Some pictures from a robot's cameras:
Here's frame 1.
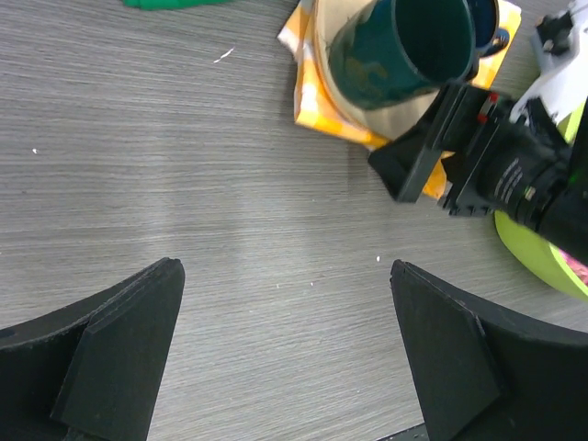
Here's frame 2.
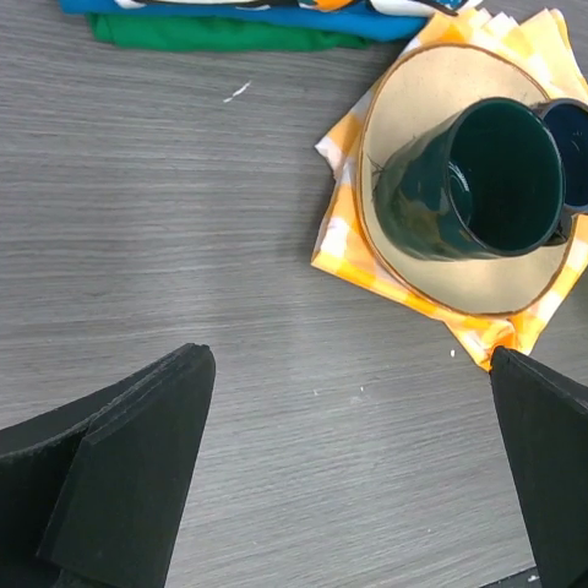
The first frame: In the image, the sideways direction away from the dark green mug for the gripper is left.
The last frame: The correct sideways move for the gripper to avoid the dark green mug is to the left.
